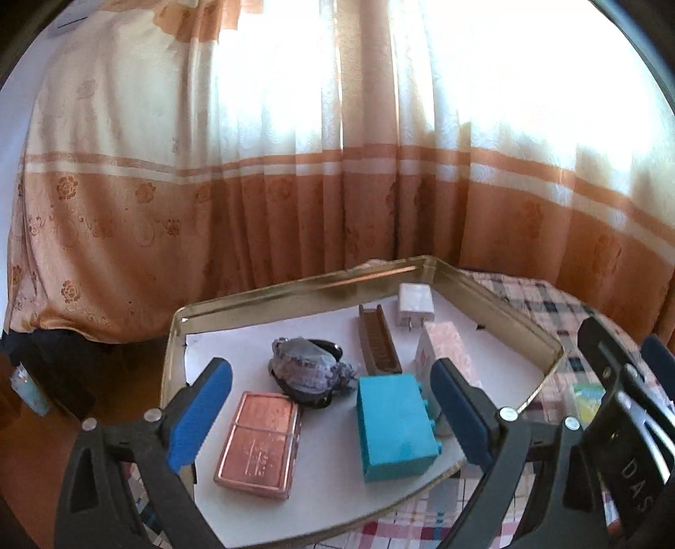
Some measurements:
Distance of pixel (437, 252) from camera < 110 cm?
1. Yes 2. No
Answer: 1. Yes
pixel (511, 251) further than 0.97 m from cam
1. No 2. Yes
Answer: 1. No
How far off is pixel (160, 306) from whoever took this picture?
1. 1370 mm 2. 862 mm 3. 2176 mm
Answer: 2. 862 mm
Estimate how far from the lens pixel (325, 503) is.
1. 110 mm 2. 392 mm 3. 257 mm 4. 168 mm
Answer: 1. 110 mm
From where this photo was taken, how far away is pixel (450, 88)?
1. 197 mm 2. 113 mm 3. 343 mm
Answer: 3. 343 mm
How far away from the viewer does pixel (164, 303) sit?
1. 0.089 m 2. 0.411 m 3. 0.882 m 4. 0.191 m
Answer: 3. 0.882 m
